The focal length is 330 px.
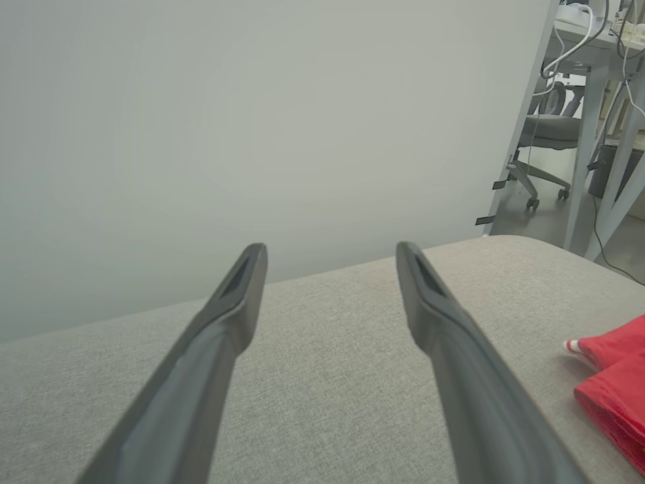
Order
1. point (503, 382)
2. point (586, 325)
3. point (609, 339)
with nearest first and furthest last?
point (503, 382), point (609, 339), point (586, 325)

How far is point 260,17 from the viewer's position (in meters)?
0.433

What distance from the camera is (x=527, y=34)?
0.620m

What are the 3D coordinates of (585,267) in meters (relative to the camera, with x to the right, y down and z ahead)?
(0.401, 0.038, 0.495)

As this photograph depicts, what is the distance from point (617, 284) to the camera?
0.453 m

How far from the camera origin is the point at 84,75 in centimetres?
38.7

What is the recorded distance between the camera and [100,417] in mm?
226

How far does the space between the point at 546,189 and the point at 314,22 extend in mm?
2247

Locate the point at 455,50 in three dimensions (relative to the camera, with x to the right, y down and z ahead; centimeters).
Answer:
(23.9, -34.4, 57.3)

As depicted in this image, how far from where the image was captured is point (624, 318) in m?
0.372

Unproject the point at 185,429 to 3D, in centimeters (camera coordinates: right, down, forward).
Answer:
(-2.4, 3.3, 5.6)

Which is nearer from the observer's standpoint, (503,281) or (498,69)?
(503,281)

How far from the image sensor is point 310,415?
0.783 feet

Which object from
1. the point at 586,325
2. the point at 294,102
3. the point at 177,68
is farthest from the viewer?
the point at 294,102

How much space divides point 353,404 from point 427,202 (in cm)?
56.2

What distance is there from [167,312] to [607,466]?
0.395 meters

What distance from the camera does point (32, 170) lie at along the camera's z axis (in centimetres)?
41.2

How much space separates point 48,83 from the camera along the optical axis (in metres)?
0.376

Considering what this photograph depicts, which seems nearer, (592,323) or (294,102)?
(592,323)

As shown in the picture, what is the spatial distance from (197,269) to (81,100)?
0.985 feet

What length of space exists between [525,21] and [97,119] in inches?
29.94

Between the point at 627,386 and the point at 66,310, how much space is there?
2.297 feet

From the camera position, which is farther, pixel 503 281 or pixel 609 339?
pixel 503 281
